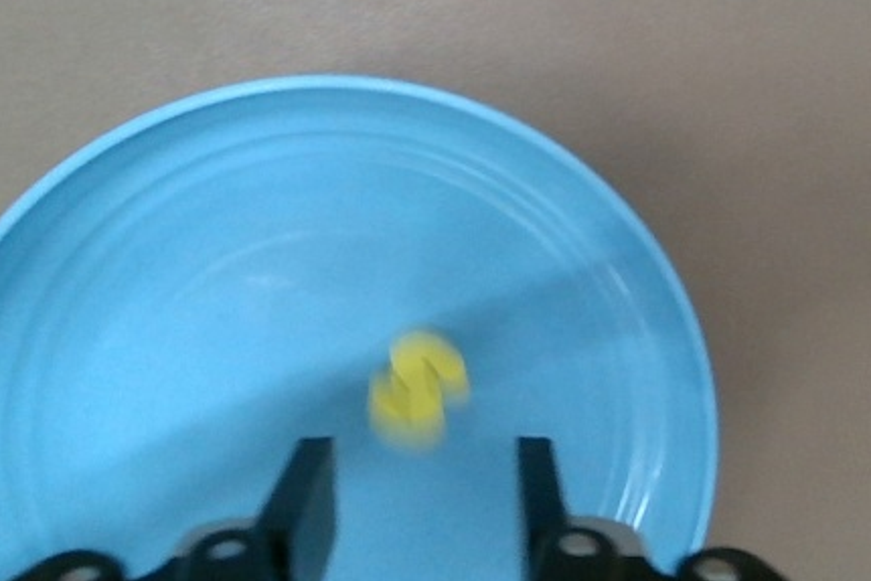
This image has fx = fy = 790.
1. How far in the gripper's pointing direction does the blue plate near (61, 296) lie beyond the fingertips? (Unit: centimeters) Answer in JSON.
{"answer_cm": 2.9}
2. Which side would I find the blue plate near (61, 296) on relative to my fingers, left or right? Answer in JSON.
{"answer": "left"}
